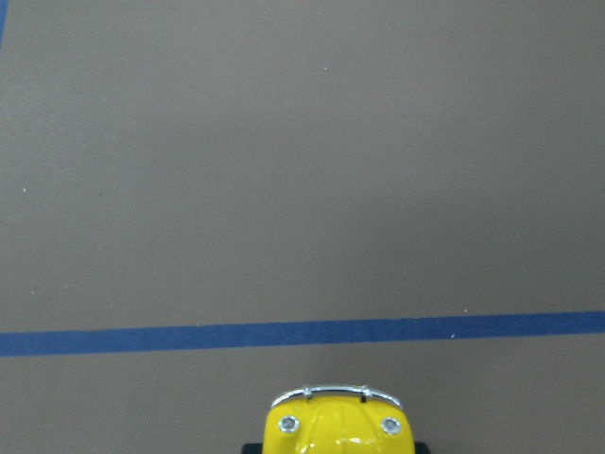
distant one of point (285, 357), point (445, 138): point (445, 138)
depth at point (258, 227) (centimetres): 20.8
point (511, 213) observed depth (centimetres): 21.6
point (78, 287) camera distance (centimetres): 19.7
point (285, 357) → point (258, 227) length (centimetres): 6.1
